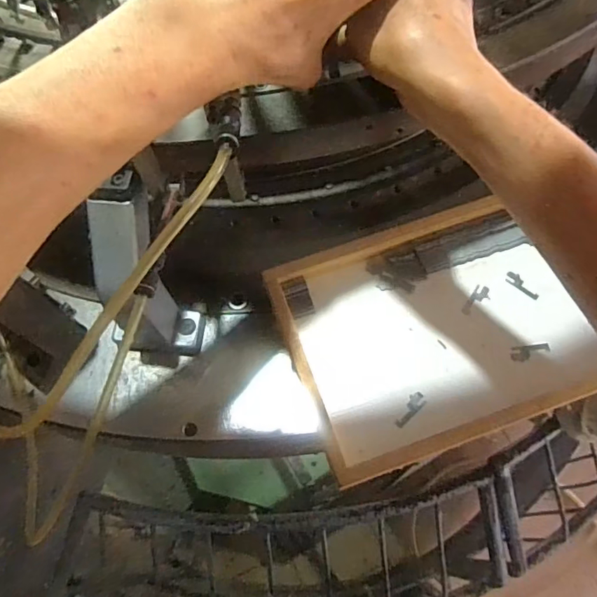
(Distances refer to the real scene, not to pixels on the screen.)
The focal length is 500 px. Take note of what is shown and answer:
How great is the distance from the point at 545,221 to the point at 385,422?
0.223 meters

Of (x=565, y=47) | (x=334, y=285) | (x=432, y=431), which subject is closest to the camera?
(x=565, y=47)

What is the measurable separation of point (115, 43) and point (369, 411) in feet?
1.068

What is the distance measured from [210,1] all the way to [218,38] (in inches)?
0.65

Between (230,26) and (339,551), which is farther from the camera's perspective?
(339,551)

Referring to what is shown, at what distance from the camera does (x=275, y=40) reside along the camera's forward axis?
258mm

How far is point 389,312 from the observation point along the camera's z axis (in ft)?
1.540

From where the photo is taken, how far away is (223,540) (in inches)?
56.04

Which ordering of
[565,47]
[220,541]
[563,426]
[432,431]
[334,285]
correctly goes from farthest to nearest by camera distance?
[220,541]
[563,426]
[334,285]
[432,431]
[565,47]

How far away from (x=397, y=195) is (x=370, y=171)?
0.039 m

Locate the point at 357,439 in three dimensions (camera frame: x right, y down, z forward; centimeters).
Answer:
(4.9, 11.7, 41.6)

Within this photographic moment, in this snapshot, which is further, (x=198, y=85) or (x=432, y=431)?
(x=432, y=431)

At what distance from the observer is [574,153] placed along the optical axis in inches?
9.86

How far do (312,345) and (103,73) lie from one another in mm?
288

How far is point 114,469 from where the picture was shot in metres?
1.250

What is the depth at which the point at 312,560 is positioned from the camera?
1456mm

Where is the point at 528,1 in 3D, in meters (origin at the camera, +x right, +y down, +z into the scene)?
(0.168, -0.217, 0.365)

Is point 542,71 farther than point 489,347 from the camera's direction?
No

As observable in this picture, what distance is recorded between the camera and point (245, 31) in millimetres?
246

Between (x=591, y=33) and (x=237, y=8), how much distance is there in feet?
0.854

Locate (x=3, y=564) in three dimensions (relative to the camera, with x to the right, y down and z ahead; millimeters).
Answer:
(-370, 333, 629)

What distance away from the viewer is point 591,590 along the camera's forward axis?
1.383 m

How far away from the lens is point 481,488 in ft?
2.021
